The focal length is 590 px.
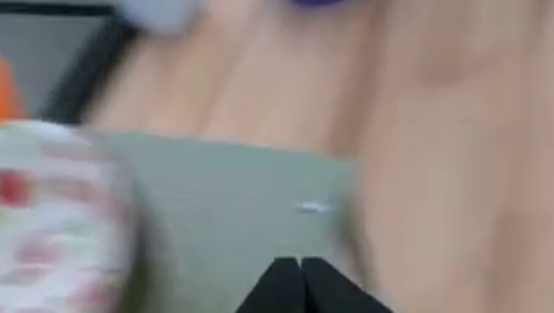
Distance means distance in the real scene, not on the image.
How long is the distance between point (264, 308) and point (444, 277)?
1.110 feet

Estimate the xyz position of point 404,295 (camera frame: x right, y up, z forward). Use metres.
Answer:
(0.085, -0.093, 0.393)

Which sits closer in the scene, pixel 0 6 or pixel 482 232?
pixel 482 232

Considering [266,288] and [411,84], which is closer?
[266,288]

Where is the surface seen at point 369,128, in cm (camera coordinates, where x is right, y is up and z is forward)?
(7.5, 2.2, 48.9)

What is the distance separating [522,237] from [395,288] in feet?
0.301

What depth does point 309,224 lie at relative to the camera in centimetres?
26.3

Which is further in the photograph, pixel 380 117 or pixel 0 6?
pixel 0 6

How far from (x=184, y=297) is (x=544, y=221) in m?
0.267

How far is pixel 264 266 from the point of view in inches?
10.06

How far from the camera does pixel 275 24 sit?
599mm

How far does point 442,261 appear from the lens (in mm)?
402

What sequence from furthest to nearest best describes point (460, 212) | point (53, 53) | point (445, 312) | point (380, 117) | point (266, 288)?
point (53, 53)
point (380, 117)
point (460, 212)
point (445, 312)
point (266, 288)

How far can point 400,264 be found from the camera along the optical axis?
407 millimetres

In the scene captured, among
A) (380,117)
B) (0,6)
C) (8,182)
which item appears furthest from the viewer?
(0,6)

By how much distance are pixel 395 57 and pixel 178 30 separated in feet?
0.760

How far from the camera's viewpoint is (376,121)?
0.491 m

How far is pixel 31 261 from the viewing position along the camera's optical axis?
23.8cm

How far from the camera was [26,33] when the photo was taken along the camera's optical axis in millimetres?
2452

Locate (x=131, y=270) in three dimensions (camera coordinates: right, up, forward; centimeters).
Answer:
(-4.7, -3.7, 18.5)

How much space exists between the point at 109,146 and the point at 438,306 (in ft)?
0.757

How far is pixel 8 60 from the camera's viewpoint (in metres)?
2.356

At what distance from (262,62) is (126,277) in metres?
0.409
